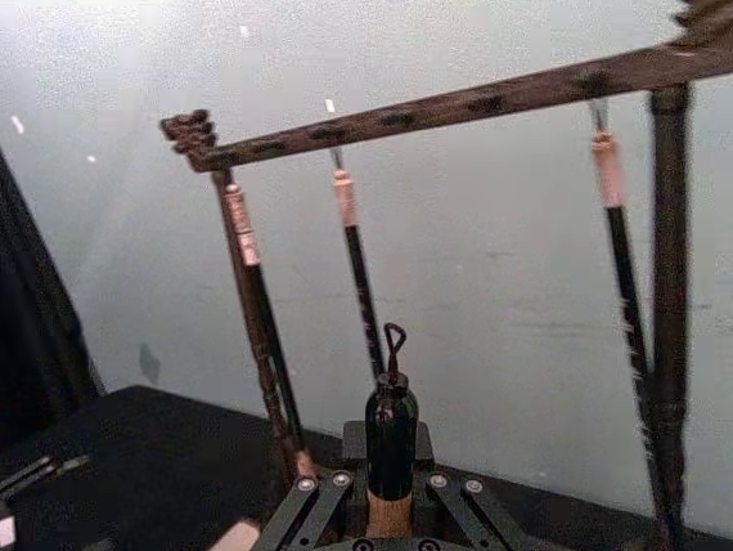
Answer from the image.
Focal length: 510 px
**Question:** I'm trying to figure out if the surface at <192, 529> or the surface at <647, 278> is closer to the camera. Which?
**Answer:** surface at <647, 278>

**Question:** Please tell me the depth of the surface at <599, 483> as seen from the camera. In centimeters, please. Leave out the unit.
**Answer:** 42.2

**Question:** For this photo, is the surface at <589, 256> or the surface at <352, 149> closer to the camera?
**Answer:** surface at <589, 256>

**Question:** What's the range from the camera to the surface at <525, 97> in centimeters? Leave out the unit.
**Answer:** 19.6

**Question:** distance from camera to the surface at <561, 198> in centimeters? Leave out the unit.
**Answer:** 36.0

